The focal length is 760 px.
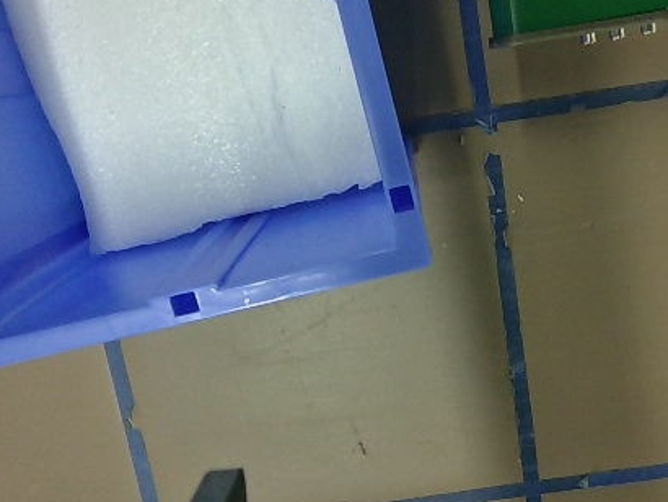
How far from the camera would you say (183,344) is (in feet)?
1.523

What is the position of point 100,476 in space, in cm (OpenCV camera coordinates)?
(-14.4, 13.9, 49.4)

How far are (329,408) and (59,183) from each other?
201 mm

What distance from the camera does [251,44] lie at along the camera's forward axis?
0.381 metres

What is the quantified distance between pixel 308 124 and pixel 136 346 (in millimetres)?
177

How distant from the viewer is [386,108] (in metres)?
0.282

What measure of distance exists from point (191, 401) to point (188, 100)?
188mm

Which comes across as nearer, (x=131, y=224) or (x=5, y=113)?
(x=5, y=113)

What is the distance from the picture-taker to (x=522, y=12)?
334mm

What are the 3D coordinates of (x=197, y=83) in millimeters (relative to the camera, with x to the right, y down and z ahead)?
(-69, -85, 389)

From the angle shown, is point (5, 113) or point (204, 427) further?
point (204, 427)

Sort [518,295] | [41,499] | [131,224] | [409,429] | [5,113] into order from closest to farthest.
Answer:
1. [5,113]
2. [131,224]
3. [518,295]
4. [409,429]
5. [41,499]

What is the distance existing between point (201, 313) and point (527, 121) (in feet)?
0.696

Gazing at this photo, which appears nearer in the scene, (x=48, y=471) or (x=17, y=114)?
(x=17, y=114)

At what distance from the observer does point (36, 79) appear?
1.297 ft

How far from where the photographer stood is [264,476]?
1.593 feet

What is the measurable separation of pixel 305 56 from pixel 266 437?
0.772 ft

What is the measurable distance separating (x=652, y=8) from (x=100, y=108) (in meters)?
0.275

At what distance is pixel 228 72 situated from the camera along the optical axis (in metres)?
0.386

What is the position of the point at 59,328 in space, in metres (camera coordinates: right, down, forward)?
(-0.109, 0.030, 0.316)

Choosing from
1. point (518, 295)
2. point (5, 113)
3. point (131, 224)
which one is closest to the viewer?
point (5, 113)

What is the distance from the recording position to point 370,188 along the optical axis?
401 mm

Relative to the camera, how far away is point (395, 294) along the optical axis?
0.445m
